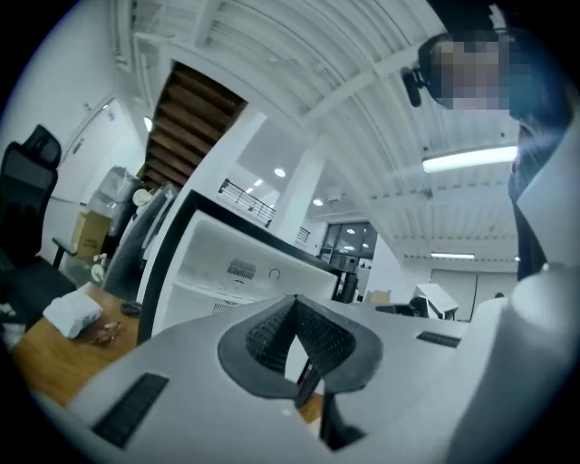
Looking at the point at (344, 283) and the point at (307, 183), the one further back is the point at (307, 183).
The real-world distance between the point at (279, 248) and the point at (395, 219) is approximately 3.47 m.
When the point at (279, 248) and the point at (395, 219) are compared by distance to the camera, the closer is the point at (279, 248).
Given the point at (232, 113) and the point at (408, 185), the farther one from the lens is the point at (408, 185).
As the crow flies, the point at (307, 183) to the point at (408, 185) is 1.76 m.
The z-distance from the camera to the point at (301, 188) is 1.38 m.
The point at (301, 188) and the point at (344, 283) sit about 1.17 m from each other.
